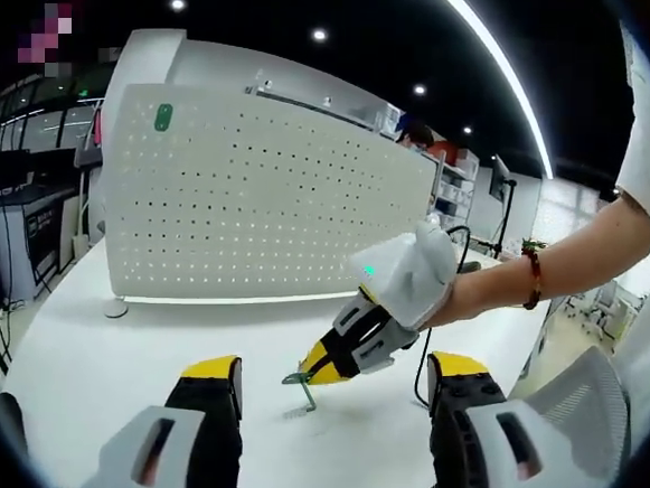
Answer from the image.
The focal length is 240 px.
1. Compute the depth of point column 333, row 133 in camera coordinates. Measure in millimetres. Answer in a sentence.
The z-distance from the camera to point column 333, row 133 is 407 millimetres.
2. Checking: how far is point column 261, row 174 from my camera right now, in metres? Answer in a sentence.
Relative to the camera, point column 261, row 174 sits at a depth of 0.371 metres.
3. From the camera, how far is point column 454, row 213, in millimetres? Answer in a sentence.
Seen from the camera, point column 454, row 213 lies at a depth of 4310 millimetres.
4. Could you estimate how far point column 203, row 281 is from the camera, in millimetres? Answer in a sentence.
From the viewpoint of this photo, point column 203, row 281 is 377 millimetres away.
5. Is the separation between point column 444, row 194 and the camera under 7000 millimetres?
Yes.
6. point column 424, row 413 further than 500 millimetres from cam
No.
